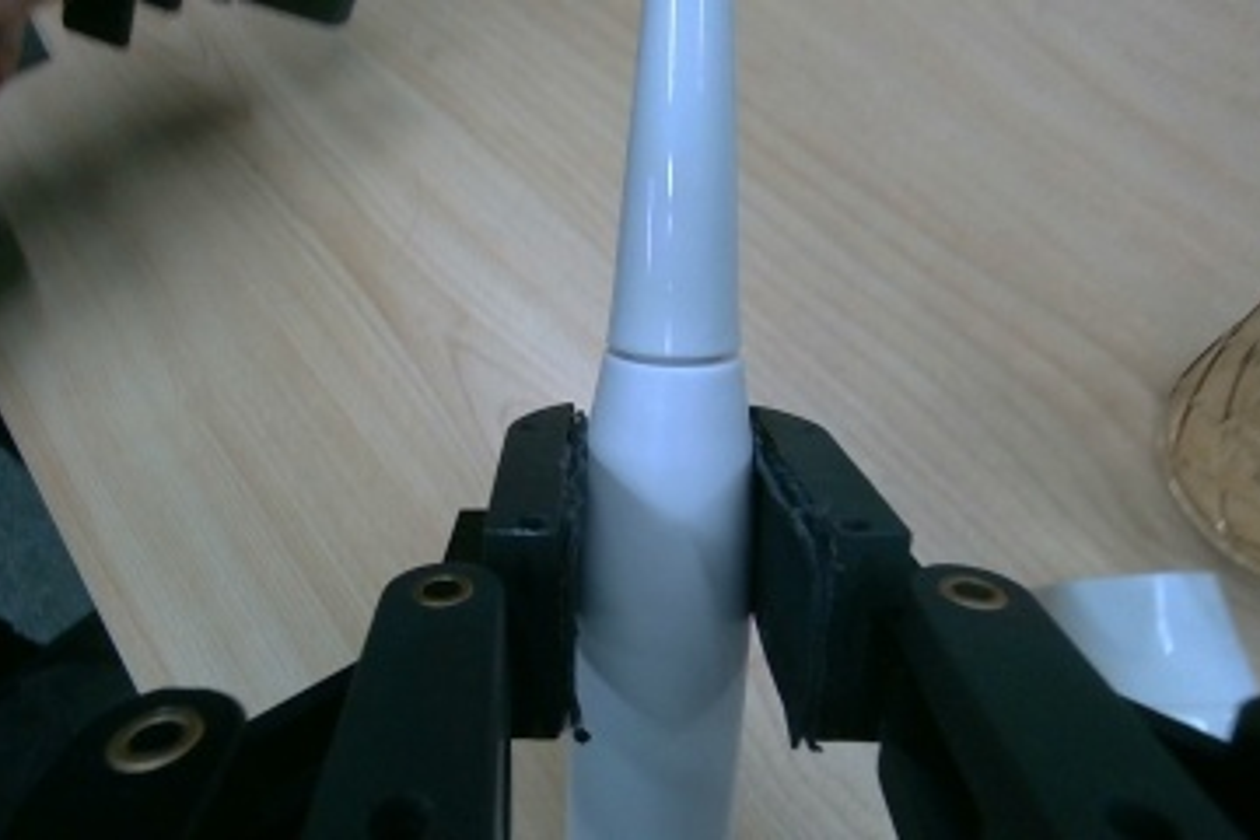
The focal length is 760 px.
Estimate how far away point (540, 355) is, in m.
0.23
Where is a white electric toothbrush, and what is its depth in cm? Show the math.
Location: (663, 575)
Opposite edges: (592, 416), (746, 424)
Apparent size = √((746 - 592)² + (424 - 416)²) = 154 px
Physical size ≈ 1.8 cm
Depth = focal length · physical size / apparent size = 760 · 1.8 / 154 = 8.9 cm
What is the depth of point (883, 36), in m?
0.27
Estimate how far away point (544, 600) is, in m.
0.07
